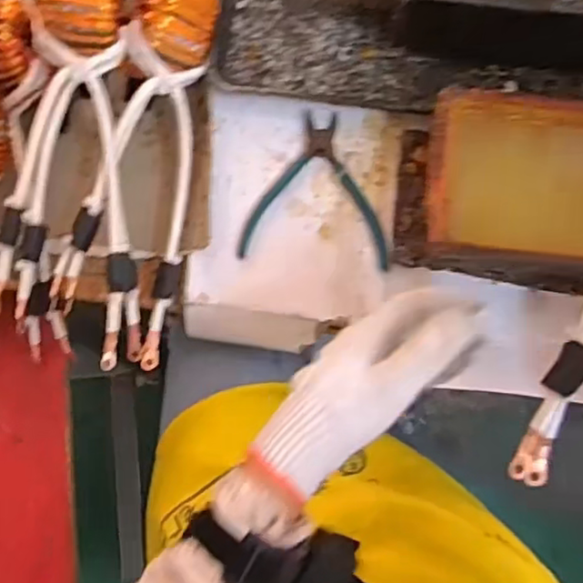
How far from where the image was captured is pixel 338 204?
1.859 ft

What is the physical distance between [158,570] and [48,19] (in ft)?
1.313

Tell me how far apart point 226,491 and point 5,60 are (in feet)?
1.272

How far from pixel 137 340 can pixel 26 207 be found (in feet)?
0.454

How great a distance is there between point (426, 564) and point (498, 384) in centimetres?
15.0

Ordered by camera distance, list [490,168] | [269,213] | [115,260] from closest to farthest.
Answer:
[115,260] → [269,213] → [490,168]

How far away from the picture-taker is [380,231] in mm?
556

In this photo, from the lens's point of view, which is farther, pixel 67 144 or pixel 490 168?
pixel 490 168

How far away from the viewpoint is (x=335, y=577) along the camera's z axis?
1.521ft

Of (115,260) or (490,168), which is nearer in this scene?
(115,260)

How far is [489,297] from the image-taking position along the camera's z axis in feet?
1.811

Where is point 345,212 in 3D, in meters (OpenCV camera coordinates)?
(0.043, -0.065, 0.565)

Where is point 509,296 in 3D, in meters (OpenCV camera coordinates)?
(0.182, 0.009, 0.556)

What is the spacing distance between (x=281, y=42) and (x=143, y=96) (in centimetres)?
15.1

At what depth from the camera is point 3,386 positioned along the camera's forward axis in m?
0.571

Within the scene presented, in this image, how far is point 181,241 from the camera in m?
0.548

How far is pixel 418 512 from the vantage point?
502mm

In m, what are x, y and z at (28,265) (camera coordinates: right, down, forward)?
(-0.215, -0.019, 0.495)

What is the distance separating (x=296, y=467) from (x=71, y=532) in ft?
1.079

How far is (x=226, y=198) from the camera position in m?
0.556

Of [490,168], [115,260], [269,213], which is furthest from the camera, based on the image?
[490,168]

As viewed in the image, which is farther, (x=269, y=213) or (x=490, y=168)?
(x=490, y=168)

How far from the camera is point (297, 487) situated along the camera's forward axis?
35.0 cm
